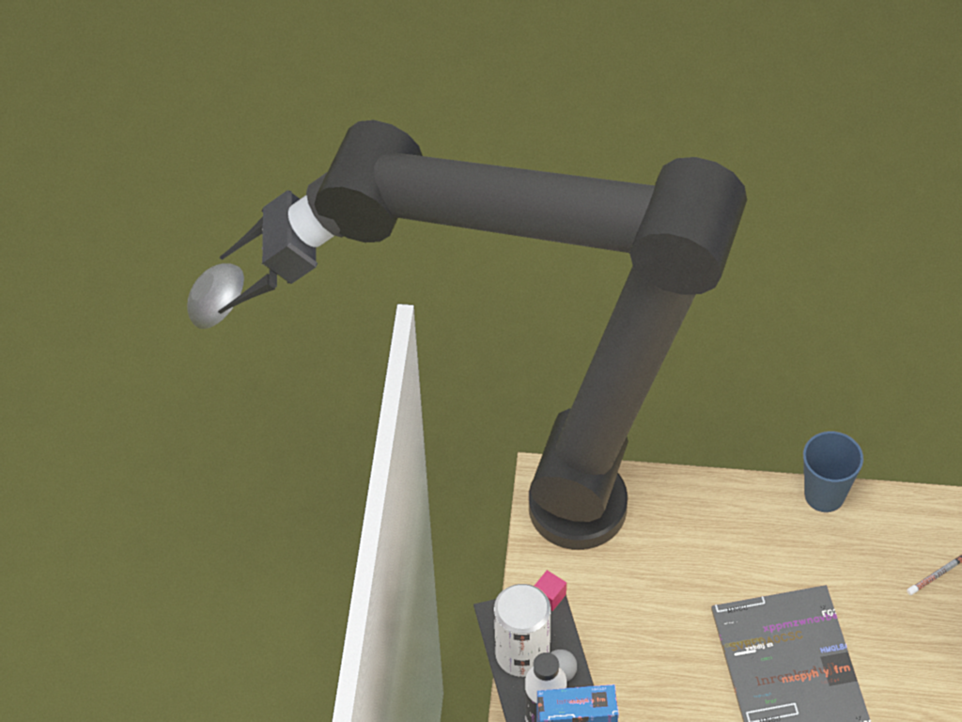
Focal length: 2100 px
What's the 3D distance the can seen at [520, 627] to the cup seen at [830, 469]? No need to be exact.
0.6 m.
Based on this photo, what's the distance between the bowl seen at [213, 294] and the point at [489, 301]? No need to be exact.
1.4 m.
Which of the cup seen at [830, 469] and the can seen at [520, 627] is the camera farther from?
The cup.
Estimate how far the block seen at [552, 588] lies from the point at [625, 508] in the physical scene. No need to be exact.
0.3 m.
